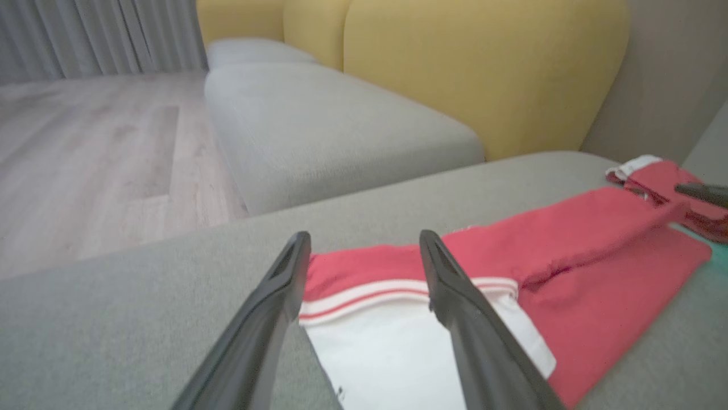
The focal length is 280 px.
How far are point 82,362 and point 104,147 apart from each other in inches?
62.37

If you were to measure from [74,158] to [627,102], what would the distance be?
6.690 feet

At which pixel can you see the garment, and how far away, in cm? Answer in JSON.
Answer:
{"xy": [569, 250], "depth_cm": 26.1}

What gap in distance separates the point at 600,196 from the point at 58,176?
5.529 feet

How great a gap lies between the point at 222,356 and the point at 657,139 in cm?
99.7

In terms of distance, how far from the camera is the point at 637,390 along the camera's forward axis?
169mm

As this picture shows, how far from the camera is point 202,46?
276.3 centimetres

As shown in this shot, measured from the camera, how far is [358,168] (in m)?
0.517

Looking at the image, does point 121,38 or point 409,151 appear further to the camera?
point 121,38

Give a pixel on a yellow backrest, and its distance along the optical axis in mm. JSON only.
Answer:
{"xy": [483, 68], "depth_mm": 720}

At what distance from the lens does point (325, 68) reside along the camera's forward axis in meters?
1.180

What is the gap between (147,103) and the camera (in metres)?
1.832

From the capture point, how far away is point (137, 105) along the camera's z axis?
179.9cm

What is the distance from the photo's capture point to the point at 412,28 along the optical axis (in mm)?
931

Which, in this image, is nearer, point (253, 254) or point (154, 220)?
point (253, 254)

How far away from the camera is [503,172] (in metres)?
0.447

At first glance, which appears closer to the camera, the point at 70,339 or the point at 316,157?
the point at 70,339

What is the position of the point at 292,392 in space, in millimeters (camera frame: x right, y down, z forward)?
(-43, 104, 162)

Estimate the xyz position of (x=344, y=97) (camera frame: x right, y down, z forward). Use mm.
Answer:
(-53, -340, 786)
